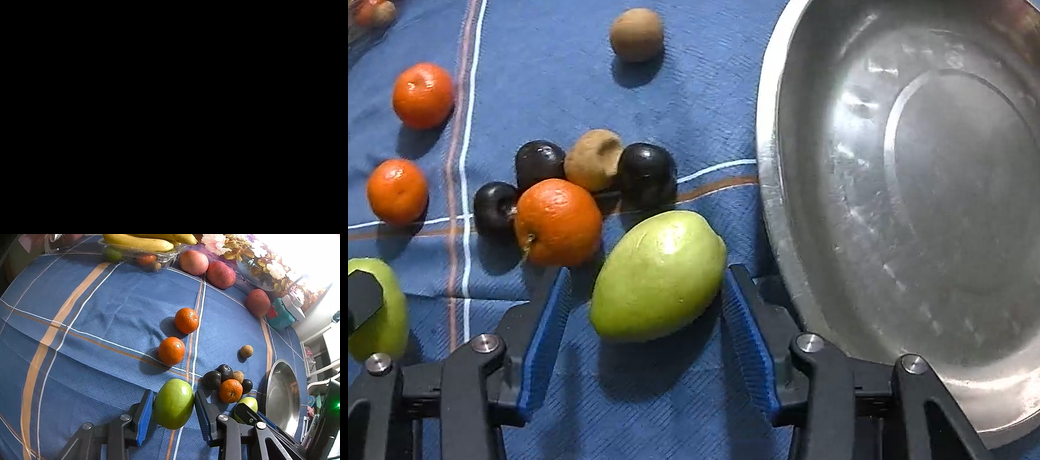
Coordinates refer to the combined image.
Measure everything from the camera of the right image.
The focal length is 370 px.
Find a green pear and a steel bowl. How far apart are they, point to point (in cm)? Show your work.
Green pear: pixel (658, 277), depth ≈ 11.4 cm
Steel bowl: pixel (771, 138), depth ≈ 11.7 cm
Gap in the image plane ≈ 5.8 cm
Depth gap = 11.7 − 11.4 = 0.3 cm
Total distance = √(gap in the image plane² + depth gap²) = √(5.8² + 0.3²) = 5.8 cm
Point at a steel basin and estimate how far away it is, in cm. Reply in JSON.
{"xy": [946, 187], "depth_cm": 12.3}
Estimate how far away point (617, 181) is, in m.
0.15
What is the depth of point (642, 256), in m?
0.12
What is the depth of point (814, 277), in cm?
10.6
